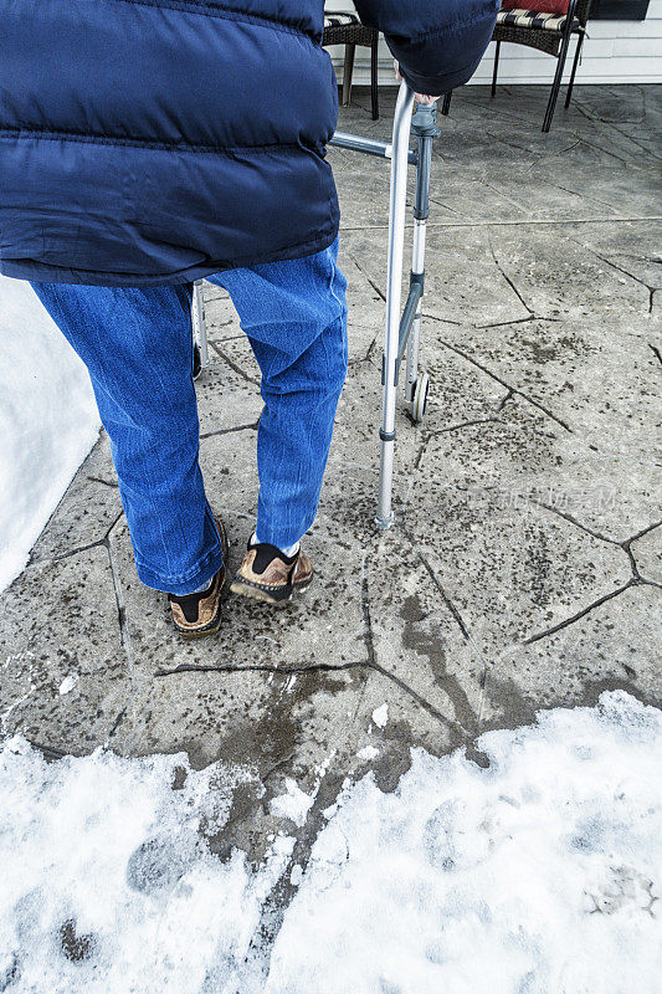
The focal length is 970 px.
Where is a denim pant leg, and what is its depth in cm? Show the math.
Position in the image: (145, 420)
Edges: (111, 288), (190, 589)
Span in pixels = sqrt((190 - 111)^2 + (589 - 288)^2) = 311 px
True span: about 47.7 cm
Distance = focal length * true span / span in pixels = 970 * 47.7 / 311 = 148.8 cm
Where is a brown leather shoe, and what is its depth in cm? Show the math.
Position in the image: (203, 603)
Edges: (186, 638), (222, 524)
Span in pixels = sqrt((222 - 186)^2 + (638 - 524)^2) = 120 px
True span: about 21.6 cm
Distance = focal length * true span / span in pixels = 970 * 21.6 / 120 = 174.6 cm
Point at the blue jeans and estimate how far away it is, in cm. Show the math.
Position in the image: (168, 406)
Edges: (155, 588), (252, 267)
Span in pixels = sqrt((252 - 155)^2 + (588 - 267)^2) = 335 px
True span: about 52.6 cm
Distance = focal length * true span / span in pixels = 970 * 52.6 / 335 = 152.3 cm
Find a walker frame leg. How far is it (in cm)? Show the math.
Position in the image: (394, 300)
Edges: (383, 527), (405, 83)
Span in pixels = sqrt((405 - 383)^2 + (527 - 83)^2) = 445 px
True span: about 78.7 cm
Distance = focal length * true span / span in pixels = 970 * 78.7 / 445 = 171.5 cm
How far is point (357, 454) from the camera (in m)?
2.258
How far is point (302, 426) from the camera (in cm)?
164.2
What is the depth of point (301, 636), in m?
1.809
